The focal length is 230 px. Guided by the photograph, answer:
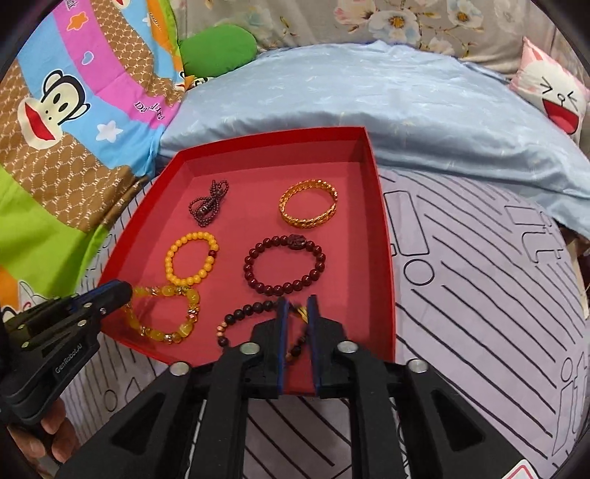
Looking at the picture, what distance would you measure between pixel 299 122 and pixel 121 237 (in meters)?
0.274

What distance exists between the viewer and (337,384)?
0.064 m

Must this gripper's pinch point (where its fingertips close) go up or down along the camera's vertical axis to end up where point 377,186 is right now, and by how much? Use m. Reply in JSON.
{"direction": "up", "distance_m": 0.084}

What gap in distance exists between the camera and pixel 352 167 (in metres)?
0.242

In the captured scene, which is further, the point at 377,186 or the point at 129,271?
the point at 129,271

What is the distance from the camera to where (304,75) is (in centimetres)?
42.6

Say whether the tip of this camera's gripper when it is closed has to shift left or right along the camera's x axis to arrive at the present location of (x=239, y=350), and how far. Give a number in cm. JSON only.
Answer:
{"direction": "left", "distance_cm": 2.2}

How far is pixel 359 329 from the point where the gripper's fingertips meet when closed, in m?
0.049

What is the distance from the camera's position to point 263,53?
2.413ft

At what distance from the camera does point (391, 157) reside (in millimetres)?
297

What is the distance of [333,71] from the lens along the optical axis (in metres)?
0.425

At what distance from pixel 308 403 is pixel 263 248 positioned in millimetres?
130

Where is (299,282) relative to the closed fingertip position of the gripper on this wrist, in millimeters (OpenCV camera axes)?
(2, -11, 41)

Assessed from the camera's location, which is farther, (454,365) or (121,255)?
(121,255)

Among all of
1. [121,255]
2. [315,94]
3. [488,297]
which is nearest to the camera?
[488,297]

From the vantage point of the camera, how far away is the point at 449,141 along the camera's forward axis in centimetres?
24.4

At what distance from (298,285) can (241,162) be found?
0.592ft

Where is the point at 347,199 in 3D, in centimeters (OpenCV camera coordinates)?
(5.1, -4.8, 21.7)

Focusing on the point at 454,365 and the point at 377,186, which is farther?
the point at 377,186

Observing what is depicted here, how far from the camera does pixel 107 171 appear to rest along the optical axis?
0.316 metres

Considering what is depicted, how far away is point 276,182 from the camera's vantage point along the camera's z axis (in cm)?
25.0

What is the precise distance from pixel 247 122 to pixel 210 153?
0.317ft

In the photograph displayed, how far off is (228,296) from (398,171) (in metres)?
0.220

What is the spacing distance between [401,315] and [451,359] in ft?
0.172

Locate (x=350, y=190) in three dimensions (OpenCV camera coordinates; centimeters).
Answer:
(5.6, -5.9, 22.3)

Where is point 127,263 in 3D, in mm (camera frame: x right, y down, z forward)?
(-172, 16, 187)

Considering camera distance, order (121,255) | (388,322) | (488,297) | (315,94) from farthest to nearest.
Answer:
(315,94), (121,255), (488,297), (388,322)
